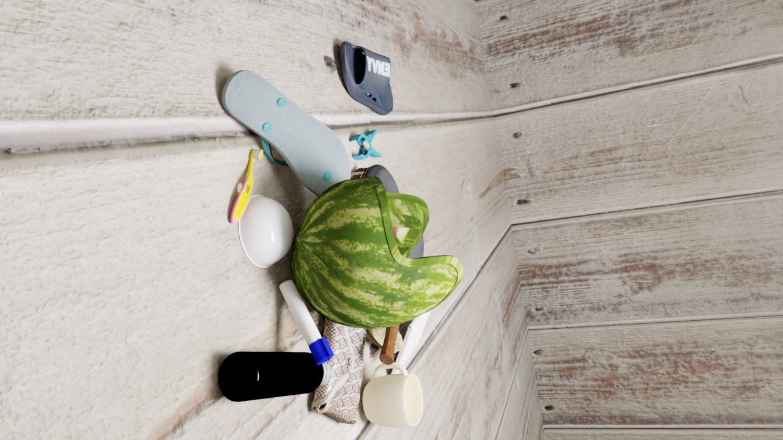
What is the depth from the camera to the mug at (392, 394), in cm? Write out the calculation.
Edge pixels: (394, 362), (394, 427)
Actual size across the view ≈ 12.5 cm
Apparent size = 427 - 362 = 65 px
Focal length ≈ 560 px
Distance = focal length * actual size / apparent size = 560 * 12.5 / 65 = 107.7 cm
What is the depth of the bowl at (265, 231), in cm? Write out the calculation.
Edge pixels: (262, 195), (262, 268)
Actual size across the view ≈ 10.8 cm
Apparent size = 268 - 195 = 73 px
Distance = focal length * actual size / apparent size = 560 * 10.8 / 73 = 82.8 cm
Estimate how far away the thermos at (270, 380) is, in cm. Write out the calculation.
Edge pixels: (217, 377), (324, 377)
Actual size across the view ≈ 15.2 cm
Apparent size = 324 - 217 = 107 px
Distance = focal length * actual size / apparent size = 560 * 15.2 / 107 = 79.6 cm
